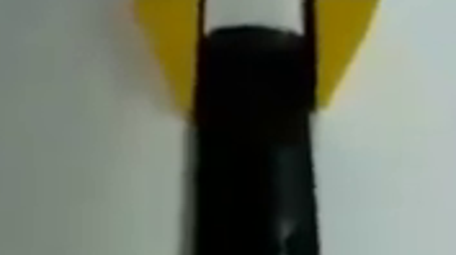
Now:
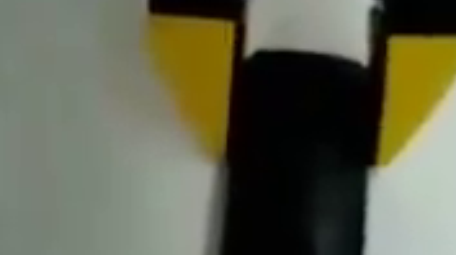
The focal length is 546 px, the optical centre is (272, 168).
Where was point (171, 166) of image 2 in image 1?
[149, 120]
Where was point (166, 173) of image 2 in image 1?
[146, 126]
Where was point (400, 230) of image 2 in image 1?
[346, 154]
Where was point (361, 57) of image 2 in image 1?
[297, 26]
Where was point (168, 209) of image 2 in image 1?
[150, 153]
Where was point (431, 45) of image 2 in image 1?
out of view
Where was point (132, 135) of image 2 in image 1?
[115, 100]
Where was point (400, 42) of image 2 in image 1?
out of view
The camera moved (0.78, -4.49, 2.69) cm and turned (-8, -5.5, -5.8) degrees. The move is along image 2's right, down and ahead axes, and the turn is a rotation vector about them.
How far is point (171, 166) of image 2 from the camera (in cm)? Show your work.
In image 1: (149, 120)
Lens distortion: small
With the camera's turn undone = (149, 120) rotated by (8, 5.5, 5.8) degrees = (210, 33)
Disparity in y = 33 − 166 = -133 px
Pixels from centre = 33 − 168 = -135 px
Depth = (focal length × move down − pixels from centre × move ahead) ÷ disparity = (546 × (-4.49) − (-135) × 2.69) ÷ (-133) = (-2451.54 − (-363.15)) ÷ (-133) = -2088.39 ÷ (-133) = 15.7 cm
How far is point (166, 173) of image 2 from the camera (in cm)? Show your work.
In image 1: (146, 126)
Lens distortion: small
With the camera's turn undone = (146, 126) rotated by (8, 5.5, 5.8) degrees = (207, 39)
Disparity in y = 39 − 173 = -134 px
Pixels from centre = 39 − 168 = -129 px
Depth = (focal length × move down − pixels from centre × move ahead) ÷ disparity = (546 × (-4.49) − (-129) × 2.69) ÷ (-134) = (-2451.54 − (-347.01)) ÷ (-134) = -2104.53 ÷ (-134) = 15.7 cm
